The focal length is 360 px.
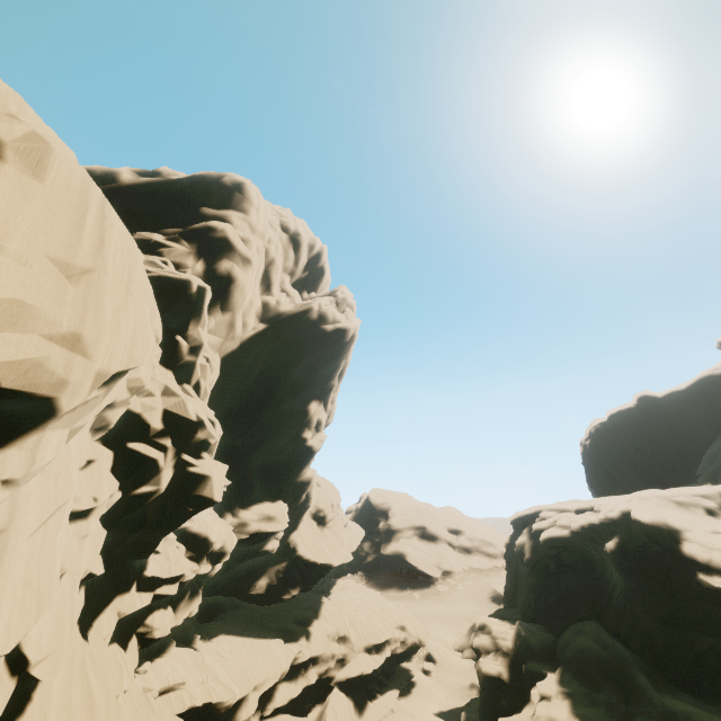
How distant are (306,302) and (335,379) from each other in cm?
1049

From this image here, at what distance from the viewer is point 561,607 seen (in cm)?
3144

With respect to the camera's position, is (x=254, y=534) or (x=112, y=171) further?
(x=254, y=534)

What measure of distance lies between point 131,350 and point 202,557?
64.8 feet

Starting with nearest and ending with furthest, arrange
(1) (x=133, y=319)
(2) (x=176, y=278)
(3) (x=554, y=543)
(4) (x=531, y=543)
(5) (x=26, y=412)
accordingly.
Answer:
(5) (x=26, y=412), (1) (x=133, y=319), (2) (x=176, y=278), (3) (x=554, y=543), (4) (x=531, y=543)

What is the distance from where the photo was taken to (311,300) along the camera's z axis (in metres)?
35.5

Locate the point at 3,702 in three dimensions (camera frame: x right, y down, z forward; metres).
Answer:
(-6.17, 5.92, 6.24)

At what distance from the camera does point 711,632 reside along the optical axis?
2245 centimetres

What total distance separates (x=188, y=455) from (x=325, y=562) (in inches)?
1097

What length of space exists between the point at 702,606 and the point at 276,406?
1284 inches

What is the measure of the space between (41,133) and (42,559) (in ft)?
27.8

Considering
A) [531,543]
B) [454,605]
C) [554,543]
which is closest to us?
[554,543]

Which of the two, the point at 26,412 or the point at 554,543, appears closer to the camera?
the point at 26,412

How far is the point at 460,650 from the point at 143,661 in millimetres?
33370

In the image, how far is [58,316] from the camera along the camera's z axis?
5750mm

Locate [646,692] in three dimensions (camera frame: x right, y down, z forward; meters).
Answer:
(17.32, 20.12, 21.86)

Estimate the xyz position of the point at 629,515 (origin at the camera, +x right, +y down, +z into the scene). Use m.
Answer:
(20.04, 11.55, 26.89)

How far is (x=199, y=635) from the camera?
2755cm

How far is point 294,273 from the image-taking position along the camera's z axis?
115 ft

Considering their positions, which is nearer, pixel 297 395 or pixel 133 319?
pixel 133 319

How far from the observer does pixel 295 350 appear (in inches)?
1262

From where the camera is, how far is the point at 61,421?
680cm

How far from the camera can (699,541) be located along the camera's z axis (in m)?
23.2
